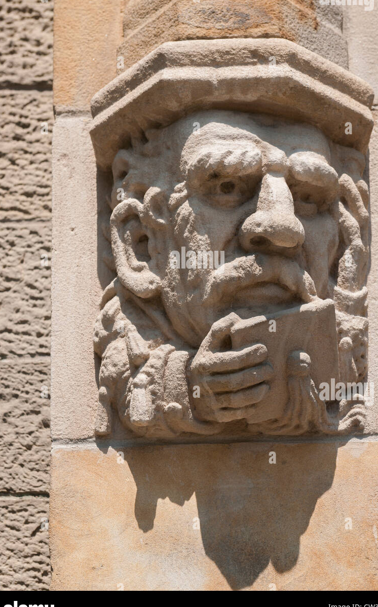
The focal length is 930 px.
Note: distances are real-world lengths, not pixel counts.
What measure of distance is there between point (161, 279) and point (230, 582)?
33.8 inches

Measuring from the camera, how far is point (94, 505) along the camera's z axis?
8.78 feet

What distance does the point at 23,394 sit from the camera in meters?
2.86

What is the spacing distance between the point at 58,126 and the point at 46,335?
67 cm

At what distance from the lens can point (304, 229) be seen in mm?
2591

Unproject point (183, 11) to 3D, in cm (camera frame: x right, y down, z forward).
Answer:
(-2, -83, 265)

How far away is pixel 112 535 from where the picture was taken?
265 centimetres

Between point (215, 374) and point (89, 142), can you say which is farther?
point (89, 142)

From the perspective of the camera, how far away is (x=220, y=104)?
2.62m

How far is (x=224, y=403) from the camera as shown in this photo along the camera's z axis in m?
2.48

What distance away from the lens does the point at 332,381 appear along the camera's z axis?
258 cm

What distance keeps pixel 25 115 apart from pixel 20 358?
30.8 inches

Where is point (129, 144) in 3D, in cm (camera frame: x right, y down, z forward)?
(-18, -48, 281)

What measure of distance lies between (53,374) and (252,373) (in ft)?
2.22

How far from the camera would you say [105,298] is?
2.77 metres

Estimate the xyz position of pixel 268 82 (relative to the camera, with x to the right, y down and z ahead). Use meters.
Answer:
(0.22, -0.61, 2.55)

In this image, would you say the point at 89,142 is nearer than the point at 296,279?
No

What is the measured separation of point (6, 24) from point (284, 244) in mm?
1295

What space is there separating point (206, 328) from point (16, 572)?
3.13 ft

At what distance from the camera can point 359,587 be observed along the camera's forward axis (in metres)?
2.58
